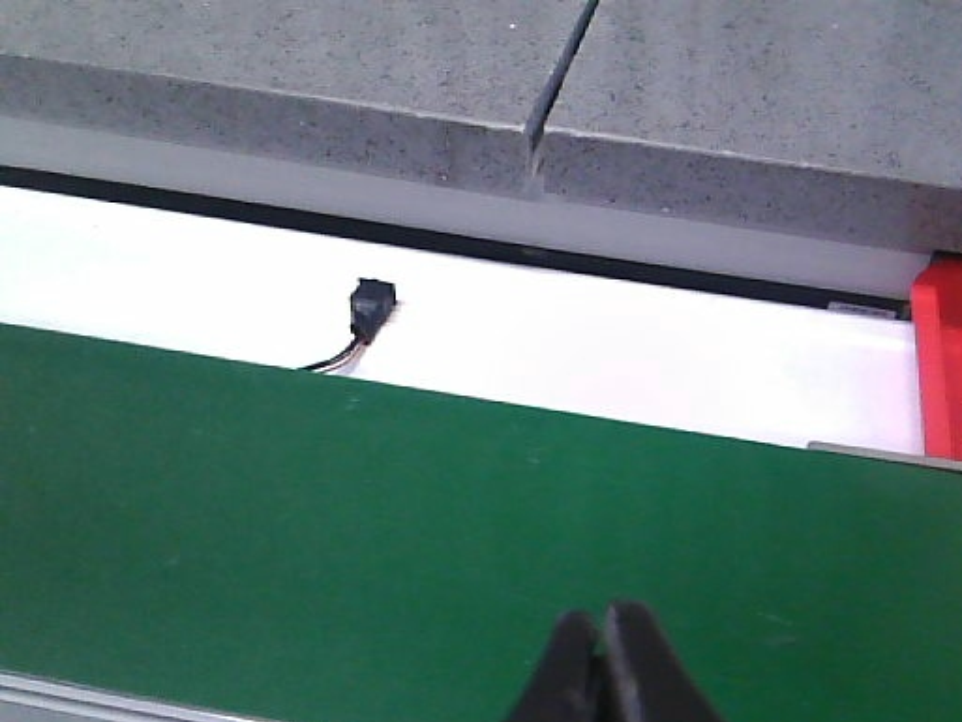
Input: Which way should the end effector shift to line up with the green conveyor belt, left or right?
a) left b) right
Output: a
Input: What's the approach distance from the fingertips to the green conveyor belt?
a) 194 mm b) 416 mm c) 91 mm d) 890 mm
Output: a
